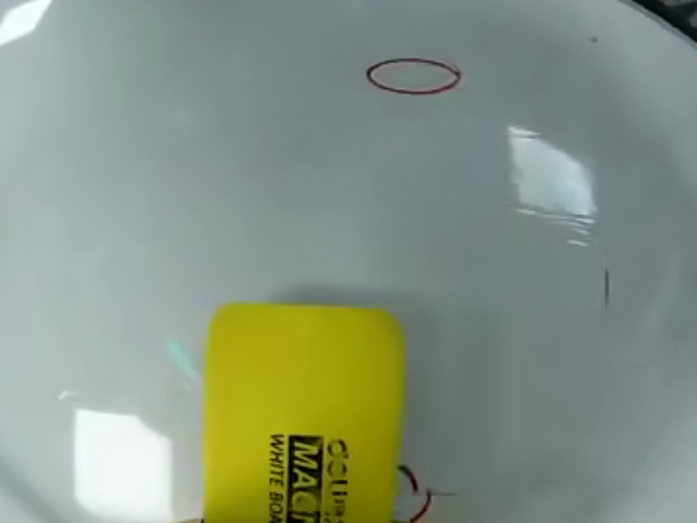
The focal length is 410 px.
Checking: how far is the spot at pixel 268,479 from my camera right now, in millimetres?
About 80 millimetres.
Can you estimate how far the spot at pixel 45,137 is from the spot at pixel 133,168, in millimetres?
About 54 millimetres.
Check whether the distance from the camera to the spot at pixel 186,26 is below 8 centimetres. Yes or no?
No.
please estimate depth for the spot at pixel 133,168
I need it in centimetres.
About 13.5 centimetres.
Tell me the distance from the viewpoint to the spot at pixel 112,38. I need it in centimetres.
About 15.5 centimetres.
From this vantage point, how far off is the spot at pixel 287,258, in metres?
About 0.130 metres.
